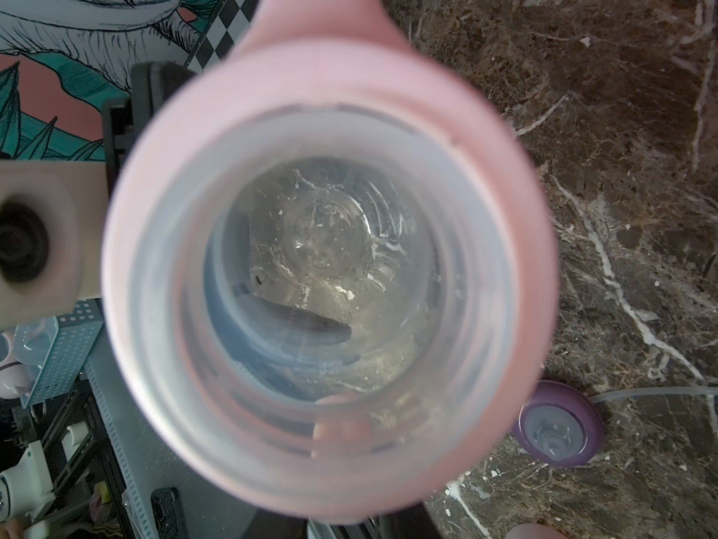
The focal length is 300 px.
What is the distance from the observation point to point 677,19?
0.25 m

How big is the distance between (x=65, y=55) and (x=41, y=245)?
587mm

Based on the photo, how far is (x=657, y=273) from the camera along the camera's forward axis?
0.837ft

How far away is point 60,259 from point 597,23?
1.268ft

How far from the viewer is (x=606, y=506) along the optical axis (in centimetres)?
26.8

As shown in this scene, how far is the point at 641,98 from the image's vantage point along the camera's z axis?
10.23 inches

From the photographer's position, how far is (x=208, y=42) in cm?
43.2

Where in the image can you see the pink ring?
(329, 84)

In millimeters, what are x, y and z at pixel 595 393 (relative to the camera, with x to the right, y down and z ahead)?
(200, 99, 272)

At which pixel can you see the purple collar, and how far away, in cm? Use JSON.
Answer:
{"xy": [557, 429], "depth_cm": 26.1}

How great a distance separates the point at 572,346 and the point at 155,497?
315 millimetres

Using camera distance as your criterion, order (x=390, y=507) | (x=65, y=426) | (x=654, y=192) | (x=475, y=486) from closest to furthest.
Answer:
(x=390, y=507) → (x=654, y=192) → (x=475, y=486) → (x=65, y=426)

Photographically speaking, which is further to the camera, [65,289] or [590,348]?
[590,348]

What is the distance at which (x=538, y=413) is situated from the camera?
0.875 feet

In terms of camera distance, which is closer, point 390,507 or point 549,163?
point 390,507

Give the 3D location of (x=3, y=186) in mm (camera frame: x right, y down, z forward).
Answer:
(-72, -16, 56)

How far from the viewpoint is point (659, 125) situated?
0.26 meters

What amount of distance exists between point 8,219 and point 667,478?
0.40 meters

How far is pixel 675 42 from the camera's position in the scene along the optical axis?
0.25 m
